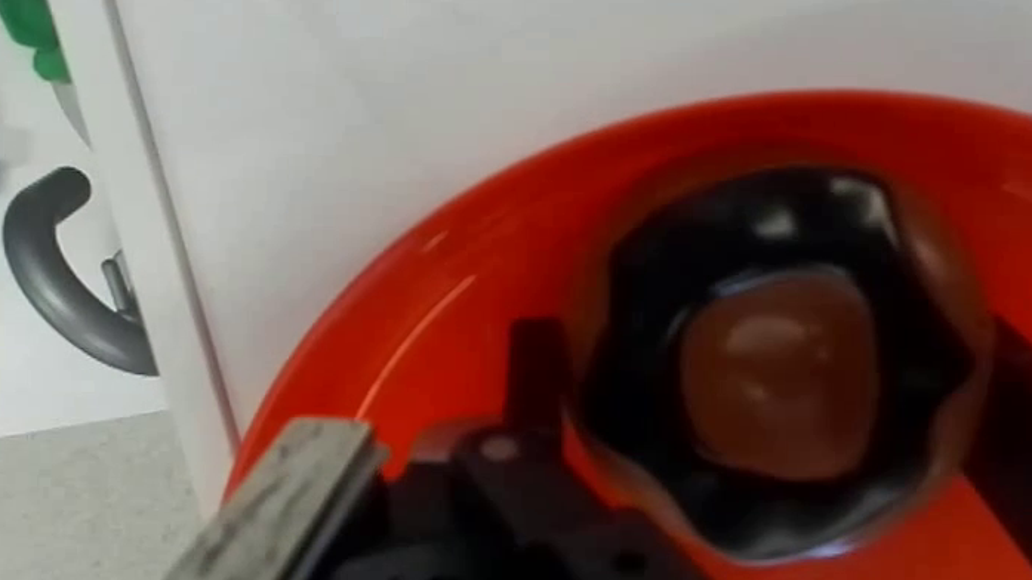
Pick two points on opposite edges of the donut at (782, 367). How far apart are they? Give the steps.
Real size ≈ 5.7 cm
Edges: (594, 248), (964, 453)
Size in the image = √((964 − 594)² + (453 − 248)²) = 423 px
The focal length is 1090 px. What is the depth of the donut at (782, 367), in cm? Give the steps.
Distance from the camera = focal length × real size ÷ size in the image = 1090 × 5.7 ÷ 423 = 14.7 cm
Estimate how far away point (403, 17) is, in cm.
17.0
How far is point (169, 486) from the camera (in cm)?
112.7
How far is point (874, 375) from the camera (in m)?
0.142
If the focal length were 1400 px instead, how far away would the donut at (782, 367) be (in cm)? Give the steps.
Distance from the camera = focal length × real size ÷ size in the image = 1400 × 5.7 ÷ 423 = 18.9 cm
